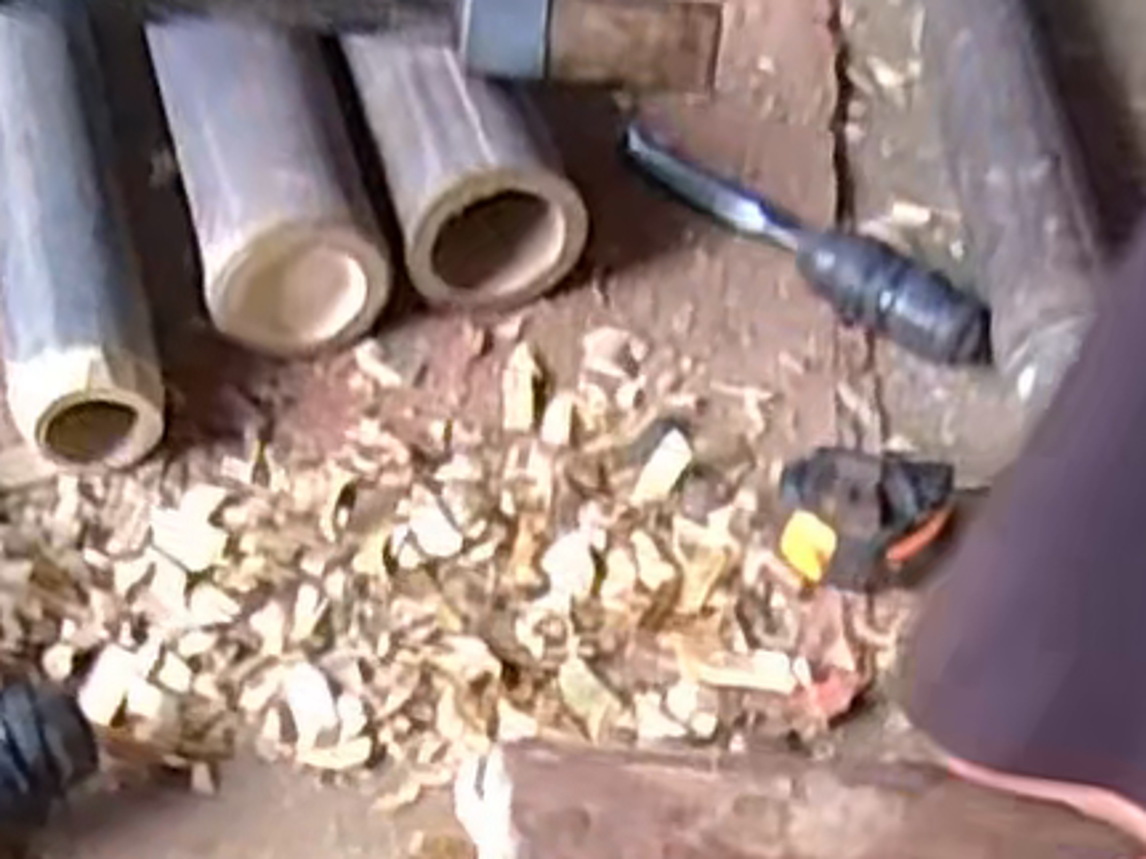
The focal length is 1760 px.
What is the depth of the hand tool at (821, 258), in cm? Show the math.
Opposite edges: (622, 153), (989, 345)
True span parallel to the image plane: about 19.3 cm
Span in pixels = sqrt((989 - 622)^2 + (345 - 153)^2) = 414 px
Depth = focal length * true span / span in pixels = 1760 * 19.3 / 414 = 82.0 cm
